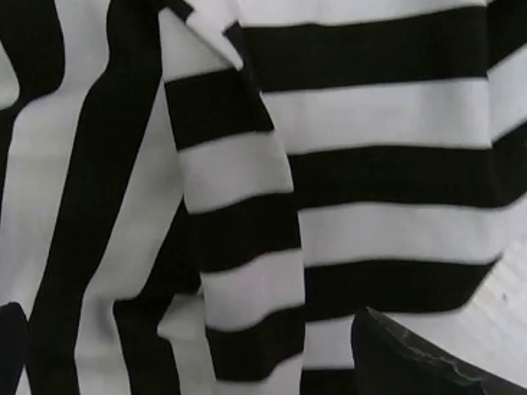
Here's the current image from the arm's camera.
- Report the distance the striped cloth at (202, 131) lies ahead of the fingertips along the gripper's heading. Report lengths in centimetres.
- roughly 5.4 cm
